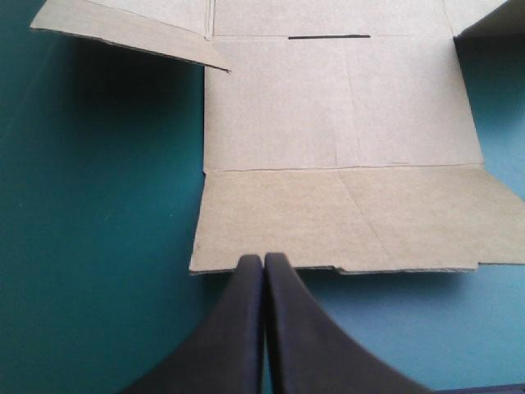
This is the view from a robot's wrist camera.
### To have my jaws aim straight at the box at (x=344, y=107), which way in my camera view: up or down?
up

### What side-to-side motion aligns the claw with the box at (x=344, y=107)?
0.053 m right

### How far does the arm still need to advance before the fingertips are even with the box at (x=344, y=107)?
0.148 m

